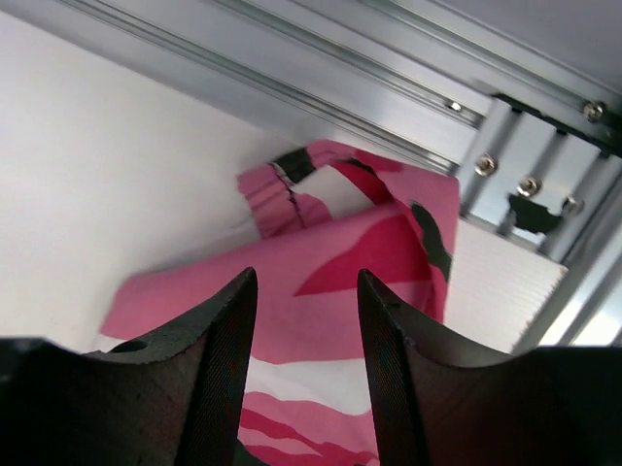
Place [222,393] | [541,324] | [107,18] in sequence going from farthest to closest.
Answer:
1. [541,324]
2. [107,18]
3. [222,393]

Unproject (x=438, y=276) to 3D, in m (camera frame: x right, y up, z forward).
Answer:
(0.058, -0.020, 0.174)

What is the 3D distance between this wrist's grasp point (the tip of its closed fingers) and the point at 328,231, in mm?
49

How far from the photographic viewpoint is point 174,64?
206mm

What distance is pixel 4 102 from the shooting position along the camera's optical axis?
19.8 centimetres

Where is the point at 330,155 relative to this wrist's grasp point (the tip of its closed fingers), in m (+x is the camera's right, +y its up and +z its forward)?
(0.012, 0.055, 0.035)

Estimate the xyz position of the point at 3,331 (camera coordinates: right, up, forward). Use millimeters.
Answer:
(-192, -62, 235)

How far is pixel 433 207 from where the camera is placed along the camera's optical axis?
0.575ft

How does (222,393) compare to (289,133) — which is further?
(289,133)

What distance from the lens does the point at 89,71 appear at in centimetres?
19.3

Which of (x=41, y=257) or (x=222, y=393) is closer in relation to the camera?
(x=222, y=393)

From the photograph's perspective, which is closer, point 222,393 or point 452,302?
point 222,393

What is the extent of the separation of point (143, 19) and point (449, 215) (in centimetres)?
18.8

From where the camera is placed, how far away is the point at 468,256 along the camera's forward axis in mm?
218

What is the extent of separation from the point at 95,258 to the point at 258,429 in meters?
0.147

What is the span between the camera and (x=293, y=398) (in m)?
0.226

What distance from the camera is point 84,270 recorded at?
22.2 centimetres

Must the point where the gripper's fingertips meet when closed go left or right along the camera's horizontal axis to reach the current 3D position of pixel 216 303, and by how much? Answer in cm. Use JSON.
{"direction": "left", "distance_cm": 2.4}

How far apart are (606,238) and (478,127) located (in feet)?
0.321

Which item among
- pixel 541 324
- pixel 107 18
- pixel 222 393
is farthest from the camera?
pixel 541 324

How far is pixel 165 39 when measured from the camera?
0.664ft

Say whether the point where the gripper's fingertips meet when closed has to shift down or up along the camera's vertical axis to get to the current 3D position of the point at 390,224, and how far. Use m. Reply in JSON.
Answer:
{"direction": "up", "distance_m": 0.022}

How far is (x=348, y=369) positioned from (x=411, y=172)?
0.112 meters

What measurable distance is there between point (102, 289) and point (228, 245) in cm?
8.3

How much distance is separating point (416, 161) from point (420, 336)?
0.507 feet

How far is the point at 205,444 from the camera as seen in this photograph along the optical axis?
0.079 metres

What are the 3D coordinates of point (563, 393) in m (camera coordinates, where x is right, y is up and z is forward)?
(0.022, -0.014, 0.032)
